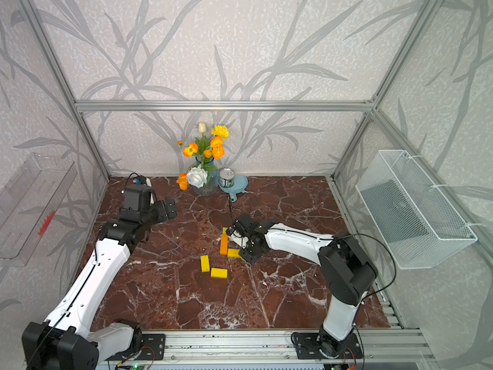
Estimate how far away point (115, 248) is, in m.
0.500
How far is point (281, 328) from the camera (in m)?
0.788
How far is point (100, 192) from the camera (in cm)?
121.8
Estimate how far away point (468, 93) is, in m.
0.635
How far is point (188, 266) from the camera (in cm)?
92.7
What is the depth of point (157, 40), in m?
0.810
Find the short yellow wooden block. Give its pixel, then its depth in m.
(215, 272), 0.903 m
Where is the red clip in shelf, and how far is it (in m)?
(47, 222), 0.669 m
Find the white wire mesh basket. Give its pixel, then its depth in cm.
(432, 235), 59.8 cm
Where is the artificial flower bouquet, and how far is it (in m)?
(210, 145), 0.786 m
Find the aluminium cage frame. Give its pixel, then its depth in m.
(84, 106), 0.951 m
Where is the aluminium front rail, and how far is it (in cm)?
(404, 346), 76.4 cm
